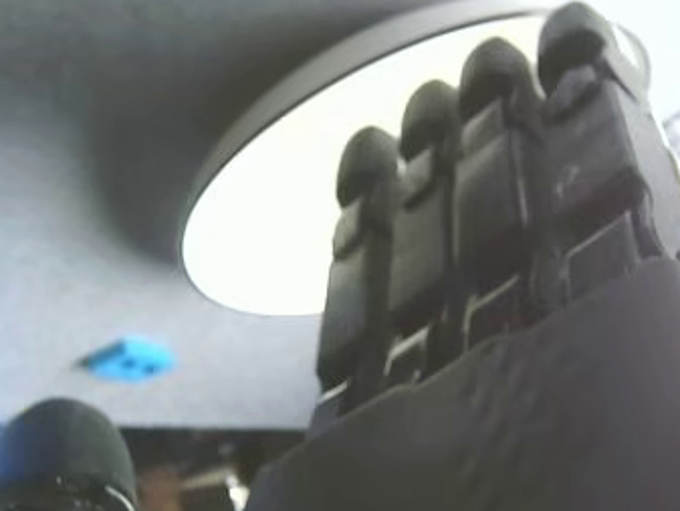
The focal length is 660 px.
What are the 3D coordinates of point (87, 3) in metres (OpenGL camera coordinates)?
(-0.060, 0.060, -0.165)

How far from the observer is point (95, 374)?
36.6cm

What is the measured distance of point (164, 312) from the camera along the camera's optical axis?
32.9 centimetres

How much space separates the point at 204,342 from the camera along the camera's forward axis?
38.2 cm

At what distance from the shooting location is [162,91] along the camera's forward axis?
19.9 cm

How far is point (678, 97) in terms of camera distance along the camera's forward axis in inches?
12.88

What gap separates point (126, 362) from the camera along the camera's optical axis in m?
0.350

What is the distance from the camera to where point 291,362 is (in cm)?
47.7

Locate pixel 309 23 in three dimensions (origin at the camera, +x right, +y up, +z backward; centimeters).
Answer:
(-0.8, 6.7, -19.6)

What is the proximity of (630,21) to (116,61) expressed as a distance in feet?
0.623

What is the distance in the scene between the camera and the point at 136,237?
0.264 meters

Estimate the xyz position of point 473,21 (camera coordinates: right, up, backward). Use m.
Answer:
(0.035, 0.061, -0.173)

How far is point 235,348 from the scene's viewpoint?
0.409m

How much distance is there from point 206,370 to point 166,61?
267mm
